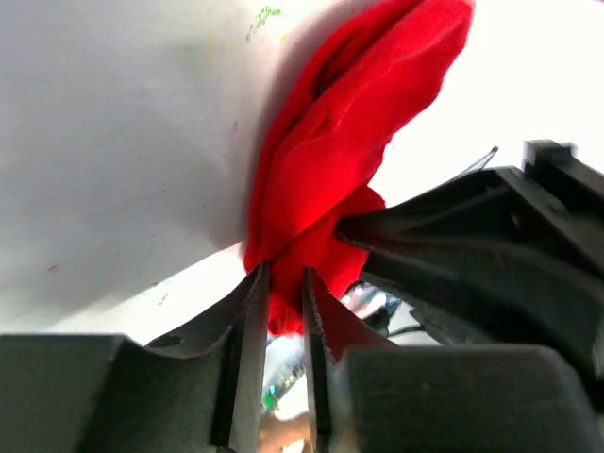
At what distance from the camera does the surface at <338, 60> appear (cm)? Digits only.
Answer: 10.7
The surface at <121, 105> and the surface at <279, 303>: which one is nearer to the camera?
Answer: surface at <121, 105>
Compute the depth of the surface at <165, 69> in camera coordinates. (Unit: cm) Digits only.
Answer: 7.4
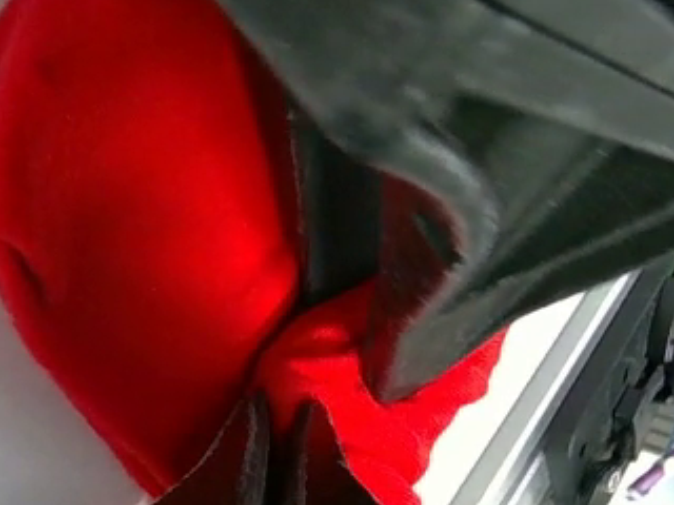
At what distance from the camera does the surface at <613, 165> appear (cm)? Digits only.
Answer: 11.2
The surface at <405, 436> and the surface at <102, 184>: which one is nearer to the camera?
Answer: surface at <102, 184>
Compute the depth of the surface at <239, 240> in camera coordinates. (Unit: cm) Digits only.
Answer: 13.8
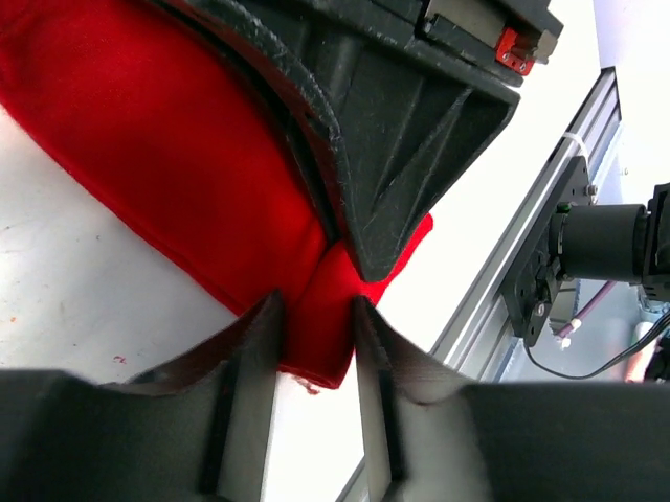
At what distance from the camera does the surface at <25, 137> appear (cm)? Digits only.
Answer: 10.3
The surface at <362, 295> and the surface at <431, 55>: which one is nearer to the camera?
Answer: surface at <431, 55>
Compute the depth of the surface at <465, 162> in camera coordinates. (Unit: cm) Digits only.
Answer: 13.3
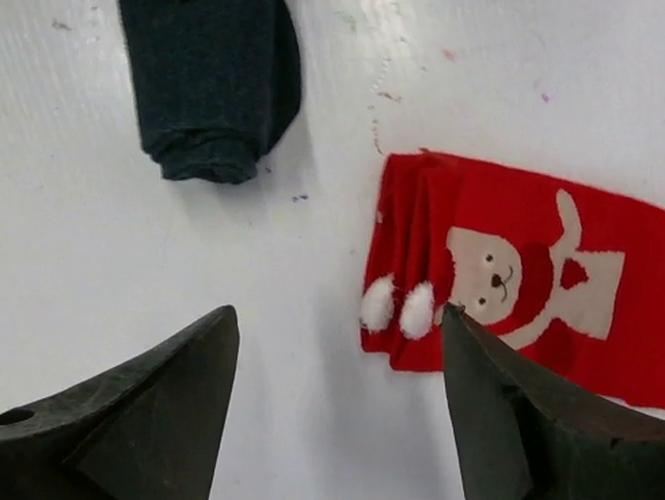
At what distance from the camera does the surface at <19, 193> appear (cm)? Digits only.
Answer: 21.4
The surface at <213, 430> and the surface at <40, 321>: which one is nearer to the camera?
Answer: surface at <213, 430>
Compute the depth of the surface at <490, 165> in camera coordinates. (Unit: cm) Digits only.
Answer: 20.3
